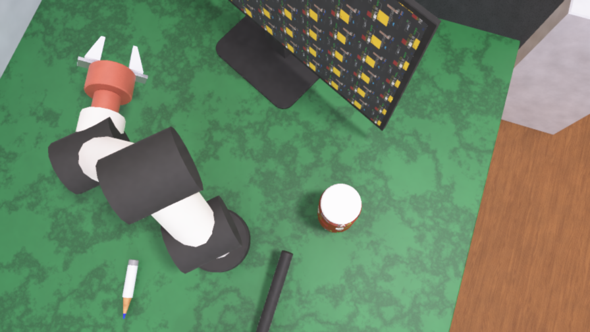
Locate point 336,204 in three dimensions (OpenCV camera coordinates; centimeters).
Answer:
(6.9, 6.4, 73.9)

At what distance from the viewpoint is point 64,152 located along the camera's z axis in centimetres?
67.6

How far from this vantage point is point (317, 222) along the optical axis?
873mm

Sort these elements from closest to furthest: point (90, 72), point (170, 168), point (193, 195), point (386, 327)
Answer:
point (170, 168) → point (193, 195) → point (90, 72) → point (386, 327)

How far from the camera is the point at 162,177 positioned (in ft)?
1.747

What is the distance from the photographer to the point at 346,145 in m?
0.909

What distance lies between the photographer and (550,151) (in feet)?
5.650

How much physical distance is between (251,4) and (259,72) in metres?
0.156

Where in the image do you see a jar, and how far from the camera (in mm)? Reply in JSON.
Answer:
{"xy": [338, 207], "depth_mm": 737}

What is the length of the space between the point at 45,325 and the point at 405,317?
2.235ft

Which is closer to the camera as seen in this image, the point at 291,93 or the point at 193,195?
the point at 193,195

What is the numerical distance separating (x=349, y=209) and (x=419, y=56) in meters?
0.288

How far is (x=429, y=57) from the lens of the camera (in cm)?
95.0

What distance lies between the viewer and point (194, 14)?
3.254 feet

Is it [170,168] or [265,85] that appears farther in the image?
[265,85]

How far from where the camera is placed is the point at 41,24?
997 millimetres

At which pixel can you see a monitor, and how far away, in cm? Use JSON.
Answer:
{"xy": [332, 47], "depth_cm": 70.8}

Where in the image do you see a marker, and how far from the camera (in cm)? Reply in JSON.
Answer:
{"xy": [129, 284], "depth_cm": 83.7}

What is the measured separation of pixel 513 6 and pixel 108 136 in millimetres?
784

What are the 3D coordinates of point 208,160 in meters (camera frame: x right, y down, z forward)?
(-0.178, -0.012, 0.910)
